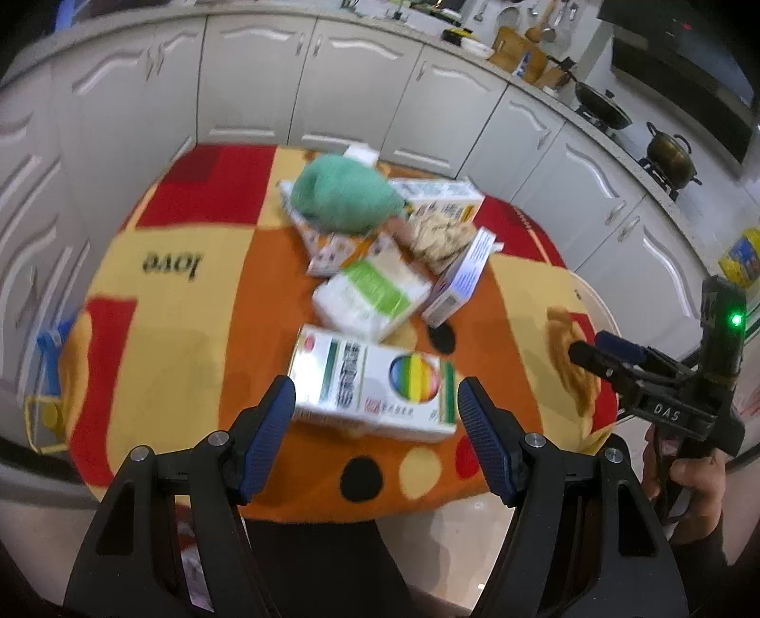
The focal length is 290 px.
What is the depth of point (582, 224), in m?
0.772
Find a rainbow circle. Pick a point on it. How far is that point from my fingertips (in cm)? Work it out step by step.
Where the fingertips would meet: at (375, 387), depth ≈ 13.1 cm
Rainbow circle: at (413, 376), depth ≈ 17.6 cm
Ahead = object depth − fingertip depth = 17.6 − 13.1 = 4.5 cm
Right of the fingertips ≈ 2.3 cm
Down from the fingertips ≈ 0.5 cm
Distance = √(ahead² + right² + down²) = √(4.5² + 2.3² + 0.5²) = 5.1 cm
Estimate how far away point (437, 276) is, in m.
0.268
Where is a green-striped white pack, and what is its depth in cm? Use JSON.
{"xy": [349, 382], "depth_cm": 16.2}
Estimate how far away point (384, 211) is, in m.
0.188
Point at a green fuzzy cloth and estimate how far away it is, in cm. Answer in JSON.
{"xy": [338, 194], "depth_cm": 18.9}
